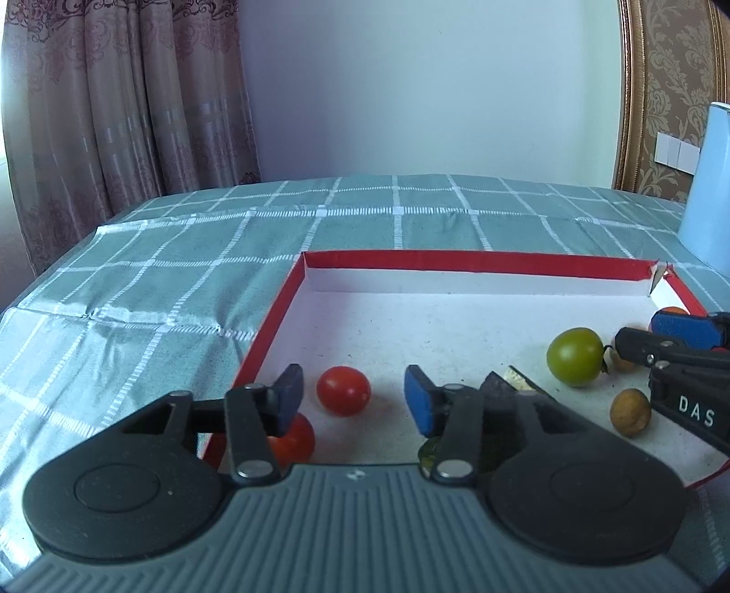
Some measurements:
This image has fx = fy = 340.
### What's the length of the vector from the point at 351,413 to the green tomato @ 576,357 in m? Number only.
0.126

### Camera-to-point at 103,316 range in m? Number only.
0.251

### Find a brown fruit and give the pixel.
631,412

